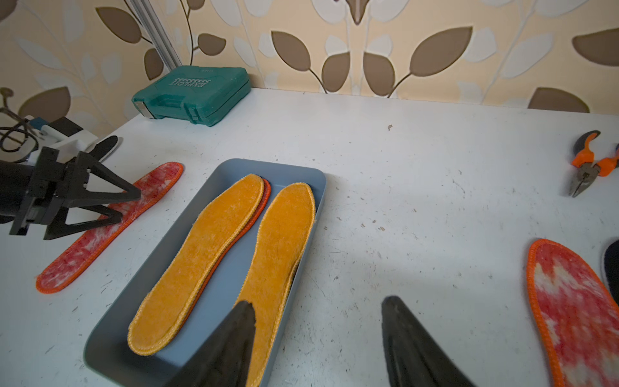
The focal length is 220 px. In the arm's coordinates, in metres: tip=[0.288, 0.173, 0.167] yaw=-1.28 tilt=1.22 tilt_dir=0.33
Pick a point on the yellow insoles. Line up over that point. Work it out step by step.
Yellow insoles: at (200, 254)
Where the gripper would land: (336, 365)
Gap right in the image ≈ -0.171 m
Gap up in the image ≈ 0.108 m
Image right, in the arm's axes = (cos(yaw), sin(yaw)) = (cos(-1.28), sin(-1.28)) = (0.287, -0.958)
Image up, in the arm's axes = (-sin(yaw), cos(yaw)) = (0.958, 0.287)
Move = gap right × image right + gap up × image up = -0.171 × (0.287, -0.958) + 0.108 × (0.958, 0.287) = (0.054, 0.195) m
Target = tip + move = (0.288, 0.173) + (0.054, 0.195) = (0.342, 0.368) m
Distance to move = √(0.054² + 0.195²) = 0.202 m
Lined up to begin with (within 0.02 m)? 0.202 ≥ 0.02, so no
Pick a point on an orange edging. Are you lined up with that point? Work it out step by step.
Orange edging: at (267, 193)
Where the gripper would land: (336, 365)
Gap right in the image ≈ -0.097 m
Gap up in the image ≈ 0.205 m
Image right, in the arm's axes = (cos(yaw), sin(yaw)) = (cos(-1.28), sin(-1.28)) = (0.287, -0.958)
Image up, in the arm's axes = (-sin(yaw), cos(yaw)) = (0.958, 0.287)
Move = gap right × image right + gap up × image up = -0.097 × (0.287, -0.958) + 0.205 × (0.958, 0.287) = (0.169, 0.152) m
Target = tip + move = (0.288, 0.173) + (0.169, 0.152) = (0.457, 0.325) m
Distance to move = √(0.169² + 0.152²) = 0.227 m
Lined up (within 0.02 m)? 0.227 ≥ 0.02, so no
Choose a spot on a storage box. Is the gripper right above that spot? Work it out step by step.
Storage box: at (278, 167)
Where the gripper would land: (336, 365)
Gap right in the image ≈ -0.075 m
Gap up in the image ≈ 0.231 m
Image right, in the arm's axes = (cos(yaw), sin(yaw)) = (cos(-1.28), sin(-1.28)) = (0.287, -0.958)
Image up, in the arm's axes = (-sin(yaw), cos(yaw)) = (0.958, 0.287)
Move = gap right × image right + gap up × image up = -0.075 × (0.287, -0.958) + 0.231 × (0.958, 0.287) = (0.200, 0.138) m
Target = tip + move = (0.288, 0.173) + (0.200, 0.138) = (0.488, 0.311) m
Distance to move = √(0.200² + 0.138²) = 0.243 m
Lined up (within 0.02 m)? 0.243 ≥ 0.02, so no
